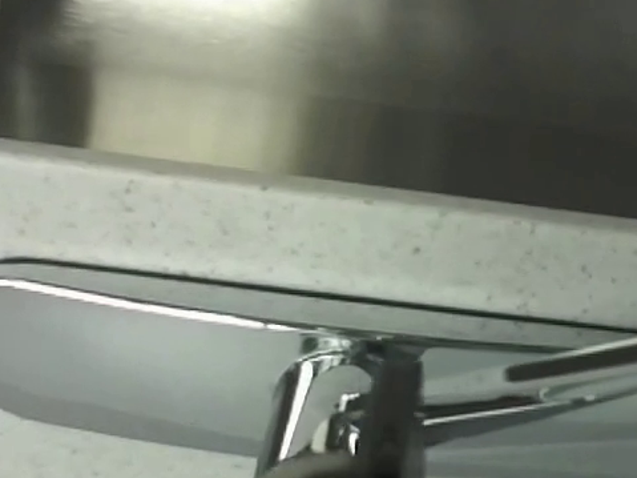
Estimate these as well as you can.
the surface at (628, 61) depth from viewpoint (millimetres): 406
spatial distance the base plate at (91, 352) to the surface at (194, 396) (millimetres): 34
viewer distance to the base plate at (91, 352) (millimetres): 319
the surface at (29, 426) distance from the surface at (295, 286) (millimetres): 112
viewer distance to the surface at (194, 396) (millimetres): 322
